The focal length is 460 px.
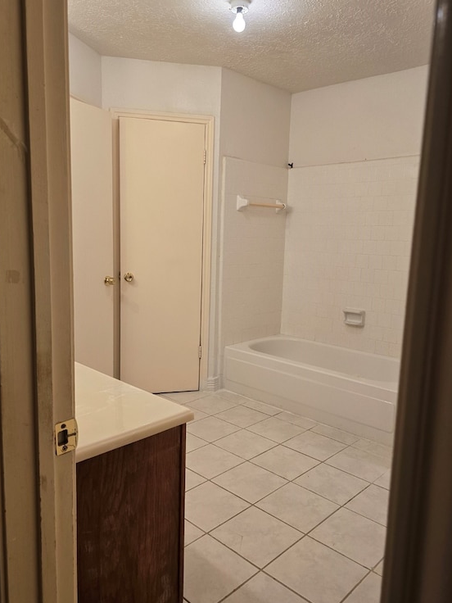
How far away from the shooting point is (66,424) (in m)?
0.89

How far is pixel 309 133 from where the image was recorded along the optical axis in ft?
14.1

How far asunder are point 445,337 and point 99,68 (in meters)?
3.91

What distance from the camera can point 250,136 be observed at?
4087 millimetres

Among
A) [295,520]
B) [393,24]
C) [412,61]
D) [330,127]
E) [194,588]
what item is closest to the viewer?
[194,588]

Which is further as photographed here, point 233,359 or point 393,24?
point 233,359

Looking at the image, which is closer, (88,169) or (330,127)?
(88,169)

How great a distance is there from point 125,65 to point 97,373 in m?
2.90

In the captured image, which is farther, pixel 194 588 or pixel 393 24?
pixel 393 24

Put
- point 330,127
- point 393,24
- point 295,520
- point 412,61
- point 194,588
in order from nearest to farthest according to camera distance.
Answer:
1. point 194,588
2. point 295,520
3. point 393,24
4. point 412,61
5. point 330,127

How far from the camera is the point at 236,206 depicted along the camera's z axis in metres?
4.03

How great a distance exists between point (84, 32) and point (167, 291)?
1.95m

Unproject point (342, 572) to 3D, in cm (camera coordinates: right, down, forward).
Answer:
(47, 110, 188)

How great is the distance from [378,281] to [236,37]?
7.10 feet

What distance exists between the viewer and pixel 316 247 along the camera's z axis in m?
4.32

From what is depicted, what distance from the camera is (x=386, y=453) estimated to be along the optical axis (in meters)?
2.95

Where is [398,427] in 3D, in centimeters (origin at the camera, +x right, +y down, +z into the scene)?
(15, 11, 39)

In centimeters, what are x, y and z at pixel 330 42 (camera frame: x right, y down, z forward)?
(72, -180, 322)

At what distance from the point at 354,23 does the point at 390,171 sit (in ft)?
3.97

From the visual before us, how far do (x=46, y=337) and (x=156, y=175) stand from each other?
311cm

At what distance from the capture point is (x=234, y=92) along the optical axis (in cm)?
388

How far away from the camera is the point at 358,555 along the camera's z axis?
1.98 meters

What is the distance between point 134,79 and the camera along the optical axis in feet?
12.0
